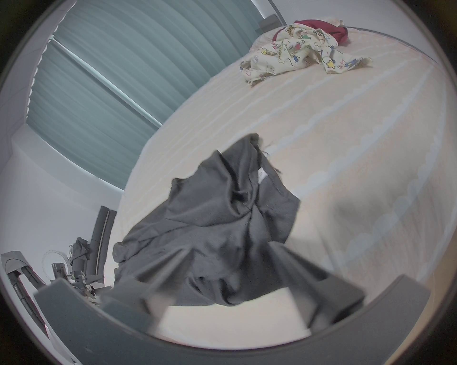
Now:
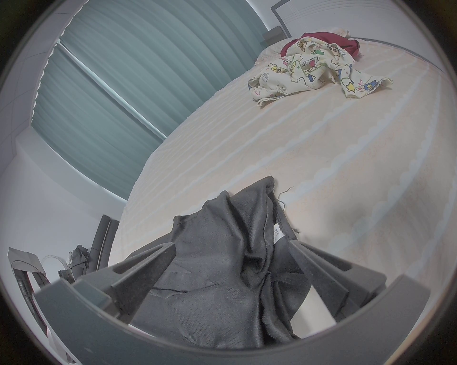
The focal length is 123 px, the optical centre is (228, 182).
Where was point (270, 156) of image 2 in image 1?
[257, 122]
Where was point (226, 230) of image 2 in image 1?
[217, 176]
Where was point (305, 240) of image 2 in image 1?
[285, 180]
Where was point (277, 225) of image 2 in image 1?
[261, 169]
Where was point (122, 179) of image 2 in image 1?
[119, 169]
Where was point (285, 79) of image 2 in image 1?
[273, 60]
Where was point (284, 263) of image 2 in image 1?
[268, 198]
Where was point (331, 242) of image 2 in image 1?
[310, 178]
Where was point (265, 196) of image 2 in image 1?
[249, 144]
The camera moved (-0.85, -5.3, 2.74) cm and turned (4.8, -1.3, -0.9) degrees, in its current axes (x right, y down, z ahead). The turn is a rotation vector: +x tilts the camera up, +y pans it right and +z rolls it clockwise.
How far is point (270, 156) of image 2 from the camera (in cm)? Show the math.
Match in image 1: (257, 122)
Lens distortion: too large to triangulate
Estimated depth ≈ 20.2 cm
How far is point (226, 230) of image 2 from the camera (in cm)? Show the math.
Match in image 1: (217, 176)
Lens distortion: small
With the camera's turn undone = (217, 176) rotated by (-4.8, 1.3, 0.9) degrees = (220, 186)
Shift in y = 186 - 230 = -44 px
Pixels from centre = 186 - 182 = 4 px
Depth = (focal length · move down - pixels from centre · move ahead) / shift = (123 · (-5.3) - 4 · 2.74) / (-44) = (-651.9 - 10.96) / (-44) = -662.86 / (-44) = 15.1 cm
